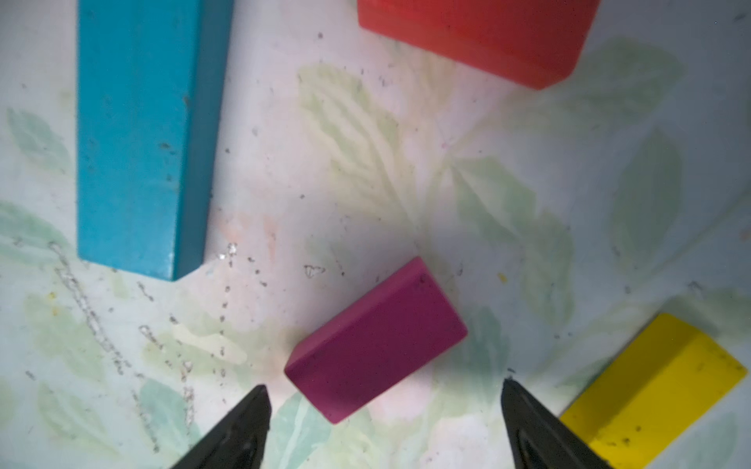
<question>Q: lateral offset of the red block at column 400, row 326 from the end effector's fingertips. I need it in centimeters.</question>
<answer>Right by 0.7 centimetres</answer>
<question>How distant is the yellow block at column 674, row 372 from the gripper fingertips, in centimeters?</question>
<answer>11.0 centimetres</answer>
<question>In this picture, how far from the camera is the red block at column 400, row 326, in centimeters?</question>
<answer>8.7 centimetres</answer>
<question>Up or down, going by the wrist camera, to point the end effector at the red block at column 400, row 326?</question>
<answer>Up</answer>
